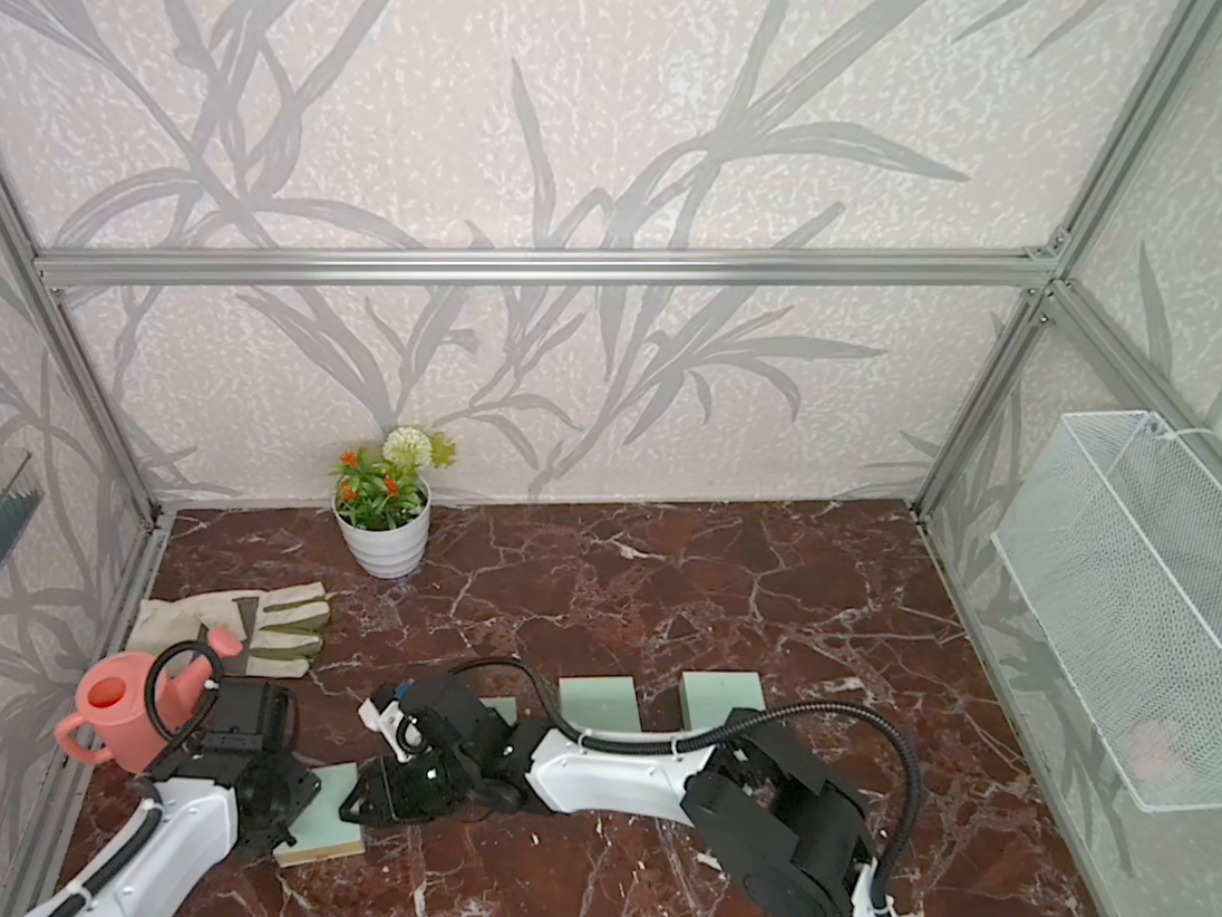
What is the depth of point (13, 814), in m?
0.95
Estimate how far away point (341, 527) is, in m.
1.08
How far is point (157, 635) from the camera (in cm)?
108.5
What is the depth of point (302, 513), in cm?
123.3
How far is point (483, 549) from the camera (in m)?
1.19
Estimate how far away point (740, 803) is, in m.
0.54
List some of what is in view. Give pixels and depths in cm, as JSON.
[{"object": "potted plant white pot", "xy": [382, 496], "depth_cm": 102.4}]
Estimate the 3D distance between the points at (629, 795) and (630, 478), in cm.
70.5
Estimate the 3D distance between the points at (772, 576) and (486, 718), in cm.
57.2
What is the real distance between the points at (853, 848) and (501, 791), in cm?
28.5
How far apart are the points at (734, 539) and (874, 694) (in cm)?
29.4
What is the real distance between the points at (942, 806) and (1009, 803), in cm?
8.1
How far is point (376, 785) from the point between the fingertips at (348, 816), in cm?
9.7
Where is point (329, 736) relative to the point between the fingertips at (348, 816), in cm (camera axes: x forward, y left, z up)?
11.6, 4.5, 6.2
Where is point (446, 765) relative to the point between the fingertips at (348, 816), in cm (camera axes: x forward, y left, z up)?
-8.8, -11.1, 7.4
